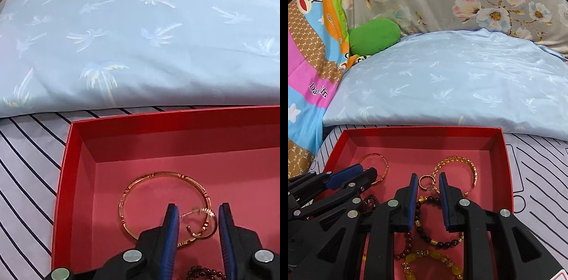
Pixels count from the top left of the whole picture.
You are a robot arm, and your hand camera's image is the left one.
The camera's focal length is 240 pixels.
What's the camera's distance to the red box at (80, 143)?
Close to 16.0 centimeters.
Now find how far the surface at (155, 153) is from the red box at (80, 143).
About 5.4 centimeters.
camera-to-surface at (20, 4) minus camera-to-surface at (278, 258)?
Approximately 31.6 centimeters.
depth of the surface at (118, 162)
Somewhere near 18.4 centimeters.
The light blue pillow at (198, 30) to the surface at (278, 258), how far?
Around 22.1 centimeters, point to point.
